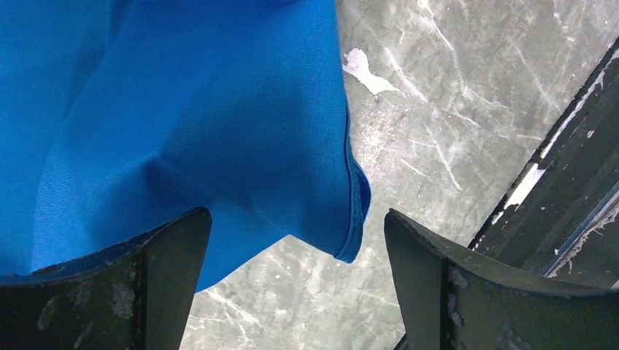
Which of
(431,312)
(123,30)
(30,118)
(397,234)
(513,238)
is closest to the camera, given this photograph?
(431,312)

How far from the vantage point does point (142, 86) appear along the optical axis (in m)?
0.15

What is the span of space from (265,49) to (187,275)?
4.21 inches

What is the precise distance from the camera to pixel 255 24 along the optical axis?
0.15 metres

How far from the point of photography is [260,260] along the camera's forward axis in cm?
22.3

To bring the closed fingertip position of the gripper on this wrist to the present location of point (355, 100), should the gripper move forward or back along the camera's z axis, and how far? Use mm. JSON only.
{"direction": "forward", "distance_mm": 34}

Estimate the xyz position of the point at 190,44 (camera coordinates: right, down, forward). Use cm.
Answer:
(-5.7, -6.4, 15.2)

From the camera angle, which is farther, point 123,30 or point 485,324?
point 123,30

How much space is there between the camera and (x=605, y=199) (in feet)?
0.69

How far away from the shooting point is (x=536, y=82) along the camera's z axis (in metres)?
0.18

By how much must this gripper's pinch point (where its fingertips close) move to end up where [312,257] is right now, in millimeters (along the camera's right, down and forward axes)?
(9, 40, 75)

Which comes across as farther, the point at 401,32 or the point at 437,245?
the point at 401,32

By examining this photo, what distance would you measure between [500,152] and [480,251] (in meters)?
0.07

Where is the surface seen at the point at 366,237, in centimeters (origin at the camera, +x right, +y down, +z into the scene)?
(4.0, 4.2, 21.9)

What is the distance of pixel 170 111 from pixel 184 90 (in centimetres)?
1.2

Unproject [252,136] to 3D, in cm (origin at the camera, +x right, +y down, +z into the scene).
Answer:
(-2.9, -2.0, 16.0)

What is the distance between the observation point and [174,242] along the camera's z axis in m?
0.11

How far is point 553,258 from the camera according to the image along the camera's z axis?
22.7cm

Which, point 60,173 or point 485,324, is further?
point 60,173

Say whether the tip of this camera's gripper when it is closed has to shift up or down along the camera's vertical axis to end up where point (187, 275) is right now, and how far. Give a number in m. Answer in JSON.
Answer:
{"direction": "down", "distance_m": 0.021}

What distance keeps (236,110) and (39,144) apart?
126 millimetres

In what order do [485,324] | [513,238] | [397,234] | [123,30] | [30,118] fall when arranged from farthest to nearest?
[513,238], [30,118], [123,30], [397,234], [485,324]

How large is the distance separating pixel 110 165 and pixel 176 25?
0.07 m

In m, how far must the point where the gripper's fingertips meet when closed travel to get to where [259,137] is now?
0.04

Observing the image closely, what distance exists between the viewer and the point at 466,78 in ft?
0.59

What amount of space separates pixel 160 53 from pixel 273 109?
61 millimetres

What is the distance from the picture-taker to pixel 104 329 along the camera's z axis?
0.07 m
